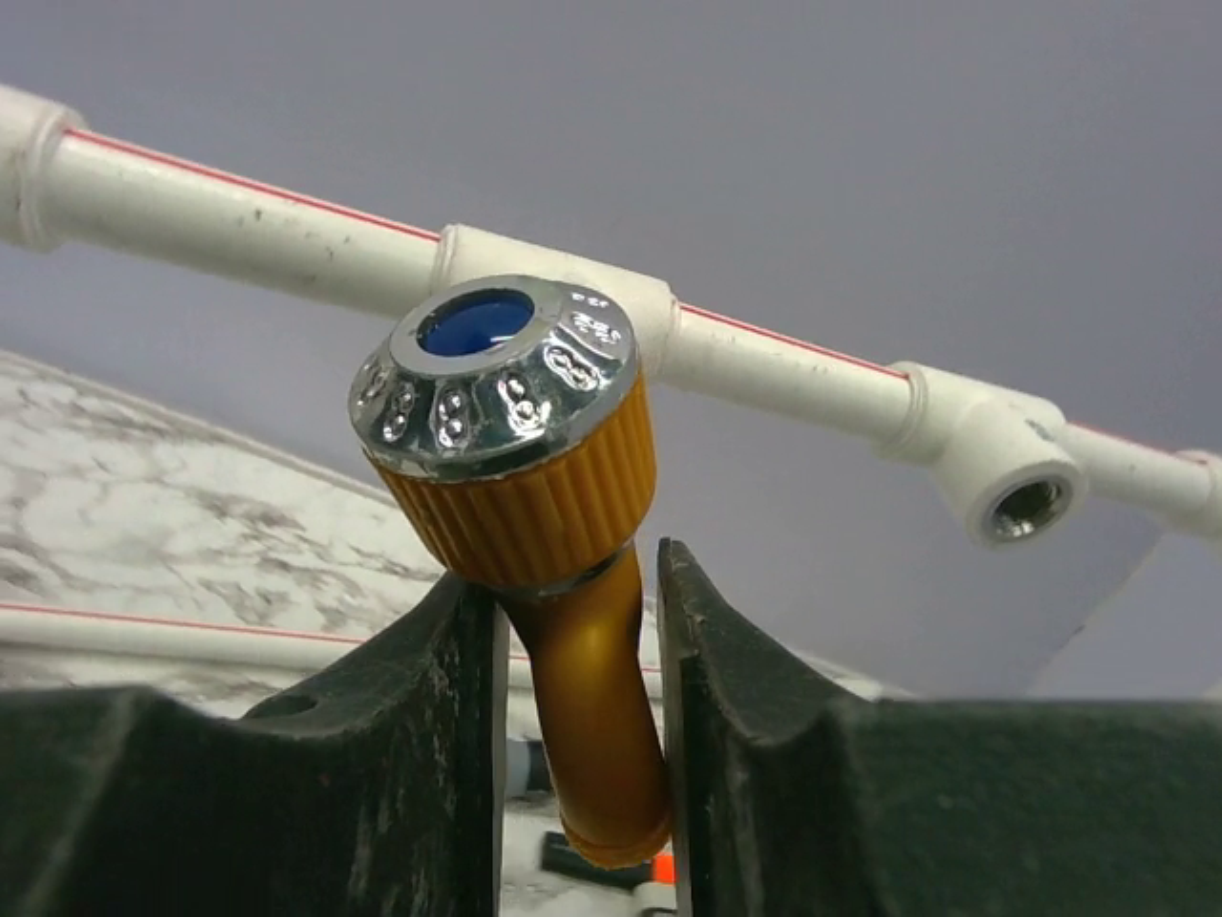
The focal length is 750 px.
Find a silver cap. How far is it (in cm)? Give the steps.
Location: (503, 371)
Edge pixels: (352, 423), (631, 330)
Apparent size = √((631 - 352)² + (423 - 330)²) = 294 px
True size ≈ 3.9 cm
Distance from the camera = focal length · true size / apparent size = 750 · 3.9 / 294 = 9.9 cm
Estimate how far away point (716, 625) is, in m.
0.098
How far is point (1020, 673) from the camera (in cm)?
73.1
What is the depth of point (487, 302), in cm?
10.6
